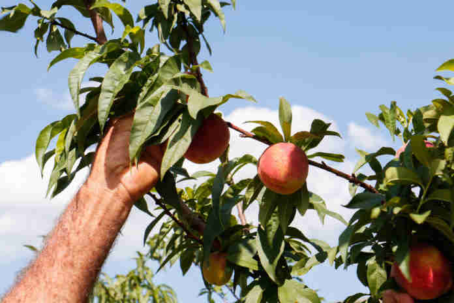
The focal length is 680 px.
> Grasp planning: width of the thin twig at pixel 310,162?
about 0.5 cm
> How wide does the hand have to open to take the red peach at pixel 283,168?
about 6.7 cm
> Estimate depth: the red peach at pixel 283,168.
about 85.3 cm
